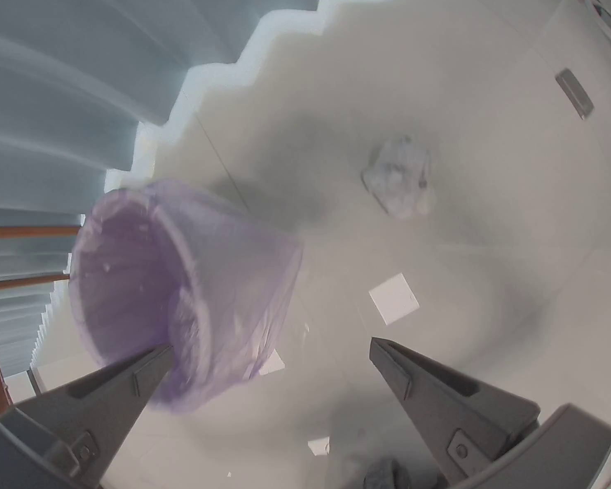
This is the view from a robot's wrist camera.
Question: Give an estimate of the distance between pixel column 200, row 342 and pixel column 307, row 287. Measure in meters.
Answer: 0.247 m

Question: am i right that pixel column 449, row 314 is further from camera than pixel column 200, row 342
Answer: yes

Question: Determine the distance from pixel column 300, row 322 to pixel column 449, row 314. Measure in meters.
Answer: 0.250 m

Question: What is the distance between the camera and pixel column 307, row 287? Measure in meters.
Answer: 0.360 m

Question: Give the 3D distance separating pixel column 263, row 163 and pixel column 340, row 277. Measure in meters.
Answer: 0.246 m

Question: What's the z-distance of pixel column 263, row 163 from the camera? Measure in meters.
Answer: 0.373 m

